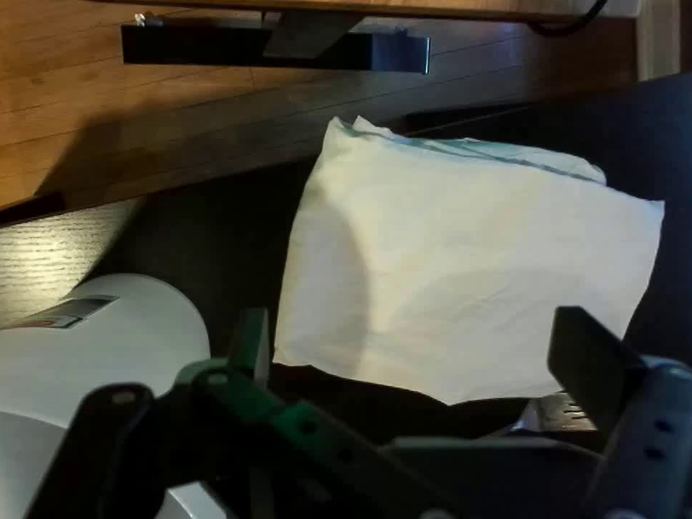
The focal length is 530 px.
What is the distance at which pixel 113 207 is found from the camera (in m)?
0.50

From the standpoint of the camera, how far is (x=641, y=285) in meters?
0.59

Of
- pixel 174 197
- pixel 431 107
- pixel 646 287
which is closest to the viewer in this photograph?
pixel 174 197

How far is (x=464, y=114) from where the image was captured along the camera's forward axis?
52.29 inches

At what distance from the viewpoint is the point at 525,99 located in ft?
4.57

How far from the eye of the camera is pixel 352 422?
60.6 centimetres

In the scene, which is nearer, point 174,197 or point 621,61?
point 174,197

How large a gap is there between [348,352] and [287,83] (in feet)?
2.90

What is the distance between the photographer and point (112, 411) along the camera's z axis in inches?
3.97

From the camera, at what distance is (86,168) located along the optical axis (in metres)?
1.20

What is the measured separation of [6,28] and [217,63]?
0.47m

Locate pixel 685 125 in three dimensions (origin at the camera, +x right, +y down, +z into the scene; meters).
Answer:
(0.368, -0.146, 0.601)

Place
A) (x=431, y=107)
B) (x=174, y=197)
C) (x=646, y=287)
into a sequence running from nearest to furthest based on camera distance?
(x=174, y=197)
(x=646, y=287)
(x=431, y=107)

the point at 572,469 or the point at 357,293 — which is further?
the point at 357,293

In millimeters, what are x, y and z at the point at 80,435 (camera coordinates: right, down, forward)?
(-49, 32, 95)

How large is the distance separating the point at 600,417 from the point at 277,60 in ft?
3.63

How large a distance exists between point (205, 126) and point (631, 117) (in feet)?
3.03

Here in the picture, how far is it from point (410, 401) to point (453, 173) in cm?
27.1

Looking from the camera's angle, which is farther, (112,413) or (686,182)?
(686,182)

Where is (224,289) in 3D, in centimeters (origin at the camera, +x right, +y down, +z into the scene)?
(-12.5, 3.1, 53.4)

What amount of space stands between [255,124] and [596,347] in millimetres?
1206

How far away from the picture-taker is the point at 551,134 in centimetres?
57.1

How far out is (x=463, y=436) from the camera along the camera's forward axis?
2.109 feet
